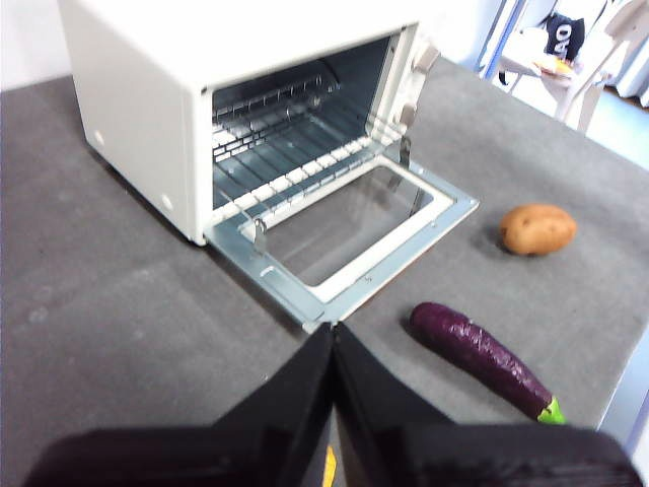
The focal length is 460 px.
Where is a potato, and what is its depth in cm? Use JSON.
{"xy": [532, 228], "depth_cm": 54.9}
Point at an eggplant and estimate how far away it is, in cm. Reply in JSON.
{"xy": [447, 332], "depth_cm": 43.7}
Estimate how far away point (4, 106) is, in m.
0.591
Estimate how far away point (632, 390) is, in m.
0.476
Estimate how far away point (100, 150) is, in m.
0.510
